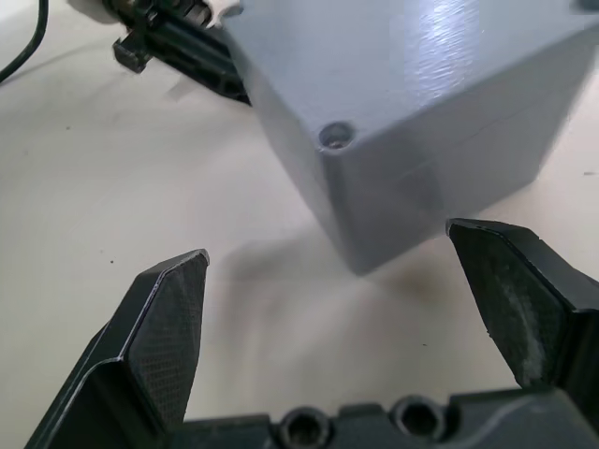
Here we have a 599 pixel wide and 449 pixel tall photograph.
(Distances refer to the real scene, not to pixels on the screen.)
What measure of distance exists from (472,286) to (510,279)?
0.063 ft

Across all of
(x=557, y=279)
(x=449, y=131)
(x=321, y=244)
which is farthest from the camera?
(x=321, y=244)

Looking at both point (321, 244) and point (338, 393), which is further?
point (321, 244)

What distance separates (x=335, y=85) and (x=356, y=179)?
0.02 m

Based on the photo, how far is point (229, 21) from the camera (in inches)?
4.12

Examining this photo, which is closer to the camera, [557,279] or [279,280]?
[557,279]

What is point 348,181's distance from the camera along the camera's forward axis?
0.08m

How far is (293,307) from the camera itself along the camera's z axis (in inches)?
5.00

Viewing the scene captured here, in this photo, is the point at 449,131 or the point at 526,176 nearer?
the point at 449,131

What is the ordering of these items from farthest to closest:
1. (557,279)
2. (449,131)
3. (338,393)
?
(338,393) > (449,131) > (557,279)

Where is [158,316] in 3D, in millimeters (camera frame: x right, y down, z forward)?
(-28, 18, 72)

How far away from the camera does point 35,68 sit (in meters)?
0.24

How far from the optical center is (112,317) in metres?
0.07

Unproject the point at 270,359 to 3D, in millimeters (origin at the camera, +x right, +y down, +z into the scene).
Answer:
(-9, 44, 119)

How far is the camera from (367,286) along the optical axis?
0.414 ft

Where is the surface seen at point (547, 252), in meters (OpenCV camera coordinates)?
(0.049, 0.006, 0.071)

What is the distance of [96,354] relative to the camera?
0.06 meters

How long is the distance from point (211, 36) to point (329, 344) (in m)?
0.13

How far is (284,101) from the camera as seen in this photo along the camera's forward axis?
0.274 ft

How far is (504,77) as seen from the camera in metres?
0.08

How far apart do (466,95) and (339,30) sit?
3.6cm

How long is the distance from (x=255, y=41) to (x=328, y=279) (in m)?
0.08

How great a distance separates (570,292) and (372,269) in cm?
7.0
